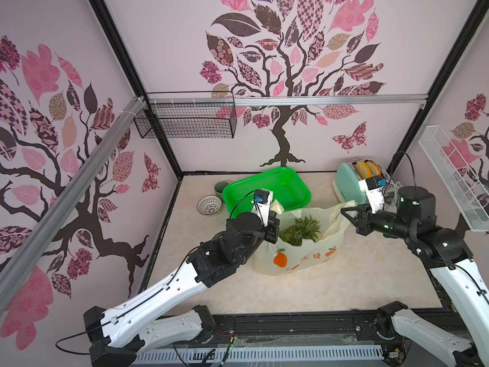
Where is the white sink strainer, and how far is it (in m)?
(208, 205), 1.068 m
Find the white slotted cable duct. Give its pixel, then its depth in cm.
(165, 357), 70.9 cm
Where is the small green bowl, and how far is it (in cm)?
(219, 187), 108.0 cm
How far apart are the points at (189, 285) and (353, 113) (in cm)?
95.7
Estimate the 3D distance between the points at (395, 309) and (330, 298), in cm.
22.8
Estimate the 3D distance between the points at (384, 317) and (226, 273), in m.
0.51
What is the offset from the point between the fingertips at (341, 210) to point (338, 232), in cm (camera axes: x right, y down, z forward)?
-0.1, 6.9, 2.1
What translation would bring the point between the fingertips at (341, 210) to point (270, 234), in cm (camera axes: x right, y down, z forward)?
-20.7, 5.6, -7.1
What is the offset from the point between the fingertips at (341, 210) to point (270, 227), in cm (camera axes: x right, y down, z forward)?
-20.7, 3.7, -8.4
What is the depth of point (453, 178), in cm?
83.3
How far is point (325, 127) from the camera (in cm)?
107.6
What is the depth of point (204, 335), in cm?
64.0
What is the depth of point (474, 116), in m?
0.75
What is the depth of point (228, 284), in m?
0.86
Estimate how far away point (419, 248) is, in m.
0.45
